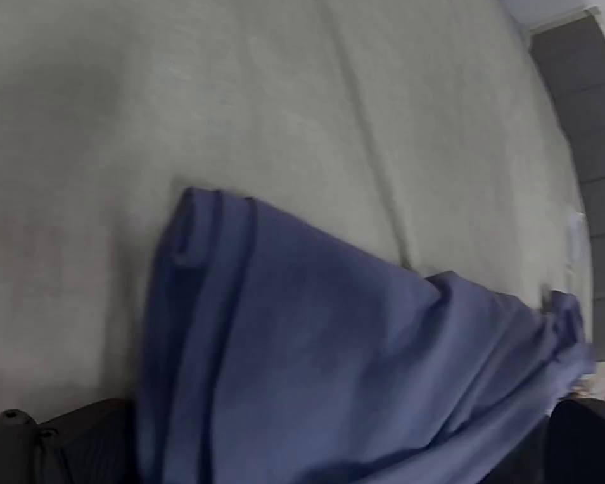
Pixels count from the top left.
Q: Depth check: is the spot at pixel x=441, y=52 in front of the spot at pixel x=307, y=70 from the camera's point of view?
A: no
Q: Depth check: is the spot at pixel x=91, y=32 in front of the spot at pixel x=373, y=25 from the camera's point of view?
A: yes
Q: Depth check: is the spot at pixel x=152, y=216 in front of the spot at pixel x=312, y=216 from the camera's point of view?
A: yes
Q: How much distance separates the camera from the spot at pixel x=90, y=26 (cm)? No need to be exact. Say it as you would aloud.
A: nine centimetres
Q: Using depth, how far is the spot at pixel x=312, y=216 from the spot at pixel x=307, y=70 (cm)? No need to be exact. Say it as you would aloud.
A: seven centimetres
